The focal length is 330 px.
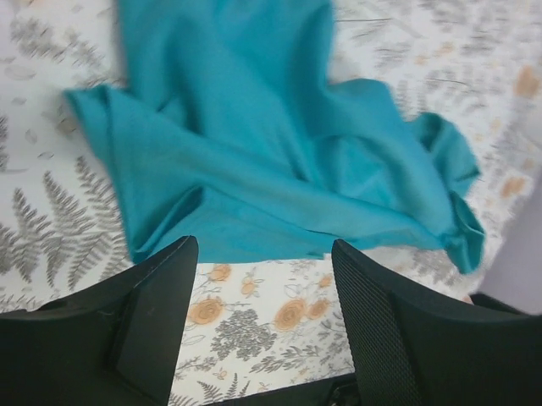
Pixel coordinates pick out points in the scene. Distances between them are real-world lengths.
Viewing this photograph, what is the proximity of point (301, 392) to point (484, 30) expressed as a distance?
0.48m

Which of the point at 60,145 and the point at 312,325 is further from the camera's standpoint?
the point at 312,325

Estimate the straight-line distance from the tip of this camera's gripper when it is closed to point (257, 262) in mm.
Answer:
158

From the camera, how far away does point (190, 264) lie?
14.1cm

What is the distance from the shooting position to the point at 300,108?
0.792 feet

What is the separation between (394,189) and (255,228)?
5.98 inches

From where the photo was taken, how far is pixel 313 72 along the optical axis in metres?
0.22

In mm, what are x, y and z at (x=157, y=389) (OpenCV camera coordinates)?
(-32, 56, 100)

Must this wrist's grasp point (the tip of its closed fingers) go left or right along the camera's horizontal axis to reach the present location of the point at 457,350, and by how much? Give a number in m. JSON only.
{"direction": "right", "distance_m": 0.032}

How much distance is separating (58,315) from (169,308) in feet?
0.17

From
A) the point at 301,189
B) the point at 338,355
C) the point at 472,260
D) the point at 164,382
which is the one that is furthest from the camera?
the point at 338,355

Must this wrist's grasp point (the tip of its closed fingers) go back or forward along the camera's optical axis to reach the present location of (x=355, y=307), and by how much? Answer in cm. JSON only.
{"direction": "back", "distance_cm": 4.0}

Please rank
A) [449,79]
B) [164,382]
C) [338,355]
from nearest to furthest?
1. [164,382]
2. [449,79]
3. [338,355]

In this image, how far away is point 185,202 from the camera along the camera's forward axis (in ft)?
0.69

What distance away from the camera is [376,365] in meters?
0.09

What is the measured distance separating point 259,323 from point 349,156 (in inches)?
7.53

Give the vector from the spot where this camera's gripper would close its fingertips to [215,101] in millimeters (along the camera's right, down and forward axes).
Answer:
(-27, -79, 42)

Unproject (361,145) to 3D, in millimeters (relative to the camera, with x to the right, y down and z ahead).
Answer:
(75, -47, 258)

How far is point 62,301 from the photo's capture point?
0.255 ft

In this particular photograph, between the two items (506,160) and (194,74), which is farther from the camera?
(506,160)

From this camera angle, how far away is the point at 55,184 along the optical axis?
193 millimetres

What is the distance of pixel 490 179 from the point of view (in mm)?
500

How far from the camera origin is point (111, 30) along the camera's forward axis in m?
0.18

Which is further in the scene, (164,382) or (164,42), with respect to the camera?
(164,42)

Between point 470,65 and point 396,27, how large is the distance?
0.451 feet

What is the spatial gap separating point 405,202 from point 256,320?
19.0cm

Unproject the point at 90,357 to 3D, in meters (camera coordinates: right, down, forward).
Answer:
(-0.033, 0.029, 0.062)
